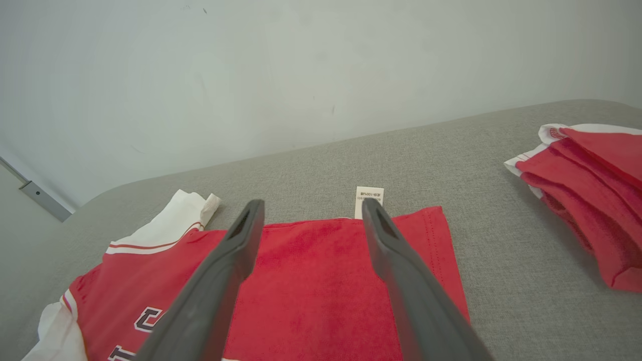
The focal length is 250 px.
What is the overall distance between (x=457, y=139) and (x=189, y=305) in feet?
1.151

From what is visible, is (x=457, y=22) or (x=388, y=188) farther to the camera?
(x=457, y=22)

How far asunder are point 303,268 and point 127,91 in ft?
2.057

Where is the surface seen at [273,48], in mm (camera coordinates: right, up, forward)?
(-90, 247, 465)

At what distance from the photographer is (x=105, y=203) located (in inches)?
19.23

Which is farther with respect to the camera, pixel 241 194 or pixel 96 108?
pixel 96 108

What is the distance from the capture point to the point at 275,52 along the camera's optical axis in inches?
18.43

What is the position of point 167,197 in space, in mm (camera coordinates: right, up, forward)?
(-256, -31, 409)

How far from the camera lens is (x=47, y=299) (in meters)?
0.302

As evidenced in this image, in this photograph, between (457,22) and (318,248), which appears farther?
(457,22)

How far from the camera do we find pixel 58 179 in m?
0.812

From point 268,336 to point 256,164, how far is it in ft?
0.956

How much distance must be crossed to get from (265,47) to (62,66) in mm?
509

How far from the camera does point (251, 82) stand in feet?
1.679

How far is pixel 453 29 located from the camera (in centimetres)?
40.7

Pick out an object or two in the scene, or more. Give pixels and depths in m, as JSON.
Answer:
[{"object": "folded red shirt", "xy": [592, 185], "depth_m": 0.163}]

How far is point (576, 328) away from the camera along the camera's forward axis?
0.141 metres

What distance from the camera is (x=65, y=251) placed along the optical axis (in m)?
0.381
